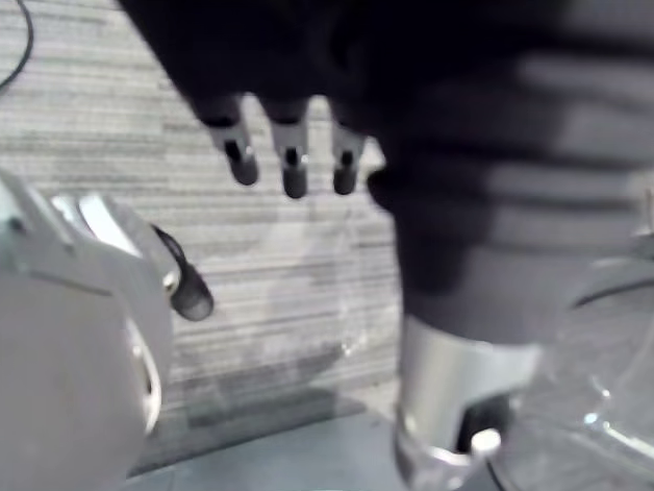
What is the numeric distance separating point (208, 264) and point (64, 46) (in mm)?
424

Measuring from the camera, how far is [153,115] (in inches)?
22.58

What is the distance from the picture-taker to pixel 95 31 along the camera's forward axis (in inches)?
21.69

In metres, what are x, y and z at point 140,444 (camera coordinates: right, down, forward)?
(-0.082, 0.087, 0.138)

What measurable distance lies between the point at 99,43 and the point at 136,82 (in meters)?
0.082

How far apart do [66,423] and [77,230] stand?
0.298 ft

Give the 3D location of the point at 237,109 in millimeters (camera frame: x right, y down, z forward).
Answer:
(-34, -52, 124)

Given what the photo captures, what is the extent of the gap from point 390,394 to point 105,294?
665 mm

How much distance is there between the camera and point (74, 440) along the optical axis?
0.098 metres

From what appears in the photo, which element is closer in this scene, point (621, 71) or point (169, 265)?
point (621, 71)

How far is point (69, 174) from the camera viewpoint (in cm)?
52.9

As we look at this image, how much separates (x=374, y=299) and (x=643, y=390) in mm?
447

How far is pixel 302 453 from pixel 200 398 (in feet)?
0.667

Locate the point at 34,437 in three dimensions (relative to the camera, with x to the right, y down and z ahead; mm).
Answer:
(-79, 52, 85)

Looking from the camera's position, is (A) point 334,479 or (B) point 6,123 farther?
(B) point 6,123

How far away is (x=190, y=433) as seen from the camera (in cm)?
55.2

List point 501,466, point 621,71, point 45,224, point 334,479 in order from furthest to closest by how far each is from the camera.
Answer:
point 334,479 > point 501,466 > point 45,224 > point 621,71

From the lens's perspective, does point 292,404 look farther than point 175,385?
Yes

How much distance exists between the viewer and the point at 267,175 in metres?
0.628

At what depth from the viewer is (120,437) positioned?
0.120m

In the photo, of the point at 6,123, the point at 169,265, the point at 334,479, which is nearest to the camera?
the point at 169,265

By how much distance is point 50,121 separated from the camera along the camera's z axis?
0.526 m

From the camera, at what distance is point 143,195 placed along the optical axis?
1.839ft
